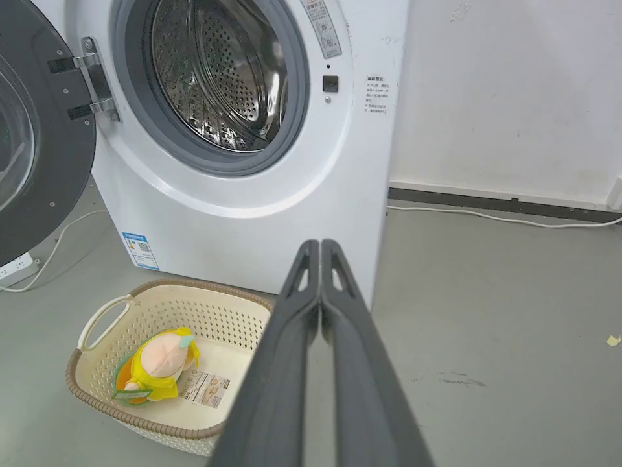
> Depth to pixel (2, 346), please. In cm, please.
Maybe 68 centimetres.
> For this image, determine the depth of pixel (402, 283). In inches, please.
I'd say 31 inches.
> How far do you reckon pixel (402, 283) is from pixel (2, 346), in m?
0.92 metres
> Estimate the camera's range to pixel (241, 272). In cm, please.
I'd say 71 centimetres.
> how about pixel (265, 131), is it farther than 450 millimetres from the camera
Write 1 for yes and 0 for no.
1
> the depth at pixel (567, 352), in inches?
Looks like 25 inches.
